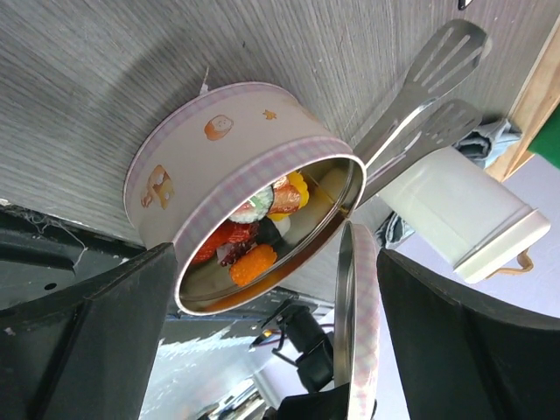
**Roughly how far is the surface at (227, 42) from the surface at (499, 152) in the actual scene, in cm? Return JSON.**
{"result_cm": 58.0}

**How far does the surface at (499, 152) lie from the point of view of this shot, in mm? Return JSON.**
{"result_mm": 582}

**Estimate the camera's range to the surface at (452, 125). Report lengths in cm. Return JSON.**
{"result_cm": 36.5}

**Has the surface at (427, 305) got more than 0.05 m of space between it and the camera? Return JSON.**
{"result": true}

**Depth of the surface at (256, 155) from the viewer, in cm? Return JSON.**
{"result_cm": 15.4}

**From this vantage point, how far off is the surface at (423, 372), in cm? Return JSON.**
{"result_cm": 10.3}

